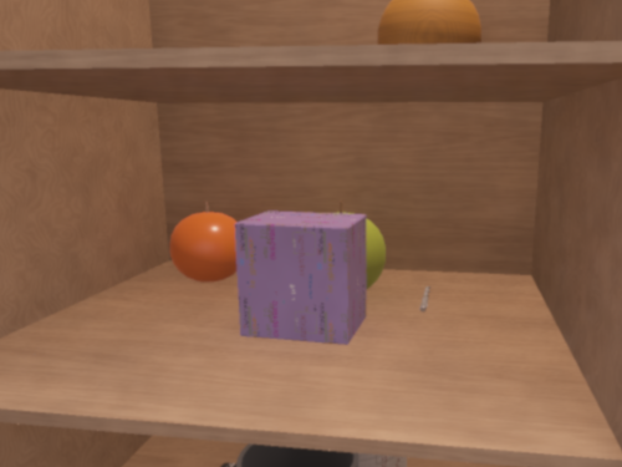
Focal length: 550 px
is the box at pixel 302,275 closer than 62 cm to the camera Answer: Yes.
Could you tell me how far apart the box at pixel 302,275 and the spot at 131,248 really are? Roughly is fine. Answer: 24 cm.
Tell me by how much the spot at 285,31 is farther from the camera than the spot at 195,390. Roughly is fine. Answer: 22 cm.
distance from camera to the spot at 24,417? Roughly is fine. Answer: 29 cm.
